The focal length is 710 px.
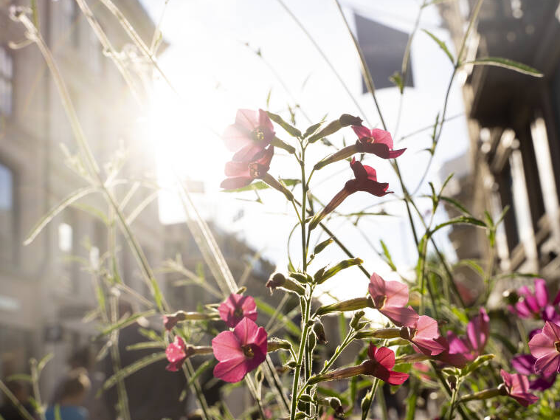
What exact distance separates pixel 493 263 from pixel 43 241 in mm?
16463

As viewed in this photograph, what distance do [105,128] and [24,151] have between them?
4665 mm

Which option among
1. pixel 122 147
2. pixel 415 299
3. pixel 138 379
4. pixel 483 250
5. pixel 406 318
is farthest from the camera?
pixel 483 250

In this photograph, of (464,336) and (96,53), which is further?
(96,53)

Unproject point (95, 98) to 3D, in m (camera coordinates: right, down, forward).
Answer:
(-5.25, -3.17, 20.56)

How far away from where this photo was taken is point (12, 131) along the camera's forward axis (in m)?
15.7

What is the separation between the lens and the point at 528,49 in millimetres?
10370

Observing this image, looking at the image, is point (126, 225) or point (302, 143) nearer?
point (302, 143)

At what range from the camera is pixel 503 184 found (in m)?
14.5

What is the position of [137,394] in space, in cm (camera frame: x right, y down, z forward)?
(-70, 90, 349)

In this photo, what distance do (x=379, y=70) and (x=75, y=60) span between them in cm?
1926

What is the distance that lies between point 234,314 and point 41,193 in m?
16.4

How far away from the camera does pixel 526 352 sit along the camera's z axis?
41.7 inches

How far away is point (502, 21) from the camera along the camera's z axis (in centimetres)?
1016

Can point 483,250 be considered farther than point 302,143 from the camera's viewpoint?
Yes

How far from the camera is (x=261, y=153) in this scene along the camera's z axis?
650mm

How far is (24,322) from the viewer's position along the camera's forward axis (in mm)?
15522

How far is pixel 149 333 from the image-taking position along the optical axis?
40.4 inches

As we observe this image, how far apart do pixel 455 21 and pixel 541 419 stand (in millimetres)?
18405

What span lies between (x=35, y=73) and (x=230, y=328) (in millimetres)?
18055

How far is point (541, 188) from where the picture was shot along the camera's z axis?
38.8 feet

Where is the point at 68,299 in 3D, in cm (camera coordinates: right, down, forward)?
(-511, 216, 1737)

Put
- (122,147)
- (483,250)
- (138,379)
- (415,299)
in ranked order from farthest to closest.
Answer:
(483,250)
(138,379)
(122,147)
(415,299)
